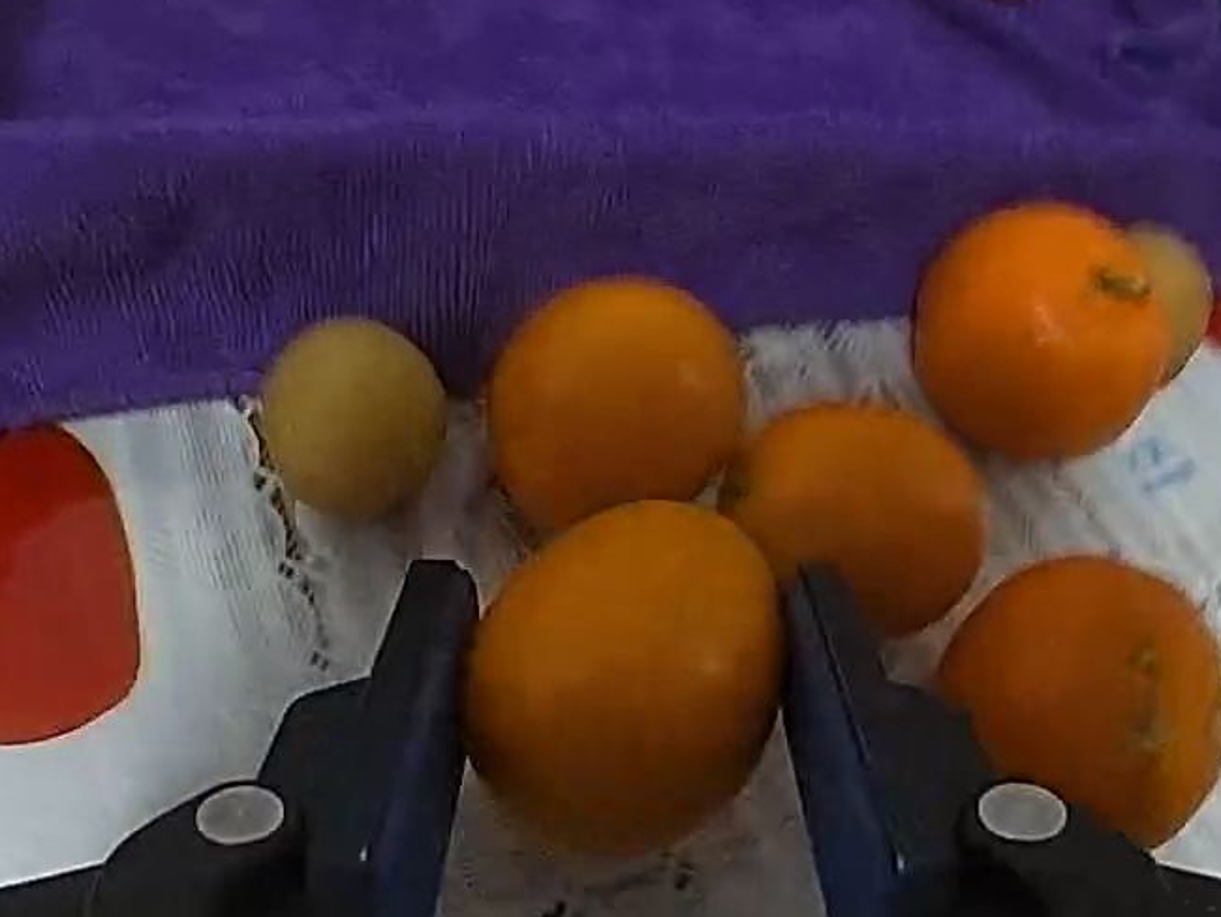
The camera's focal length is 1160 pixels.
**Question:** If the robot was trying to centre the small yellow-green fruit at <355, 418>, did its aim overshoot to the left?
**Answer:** no

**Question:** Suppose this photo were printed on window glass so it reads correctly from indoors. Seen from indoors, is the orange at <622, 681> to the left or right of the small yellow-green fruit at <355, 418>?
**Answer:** right

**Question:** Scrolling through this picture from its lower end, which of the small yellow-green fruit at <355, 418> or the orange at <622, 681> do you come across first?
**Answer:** the orange

